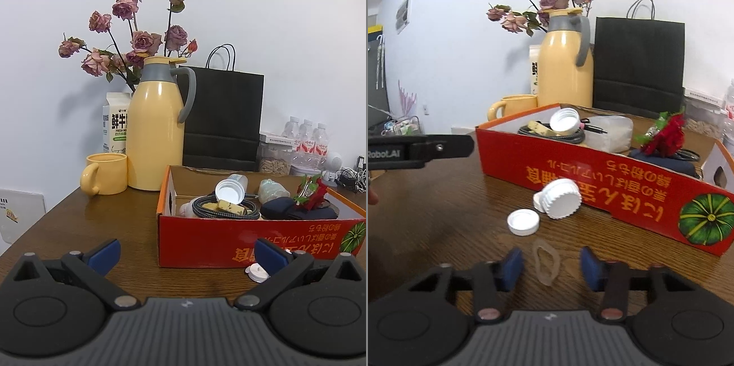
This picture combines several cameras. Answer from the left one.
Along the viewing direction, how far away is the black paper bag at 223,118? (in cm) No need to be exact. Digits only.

57

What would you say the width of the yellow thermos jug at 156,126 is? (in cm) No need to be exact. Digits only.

13

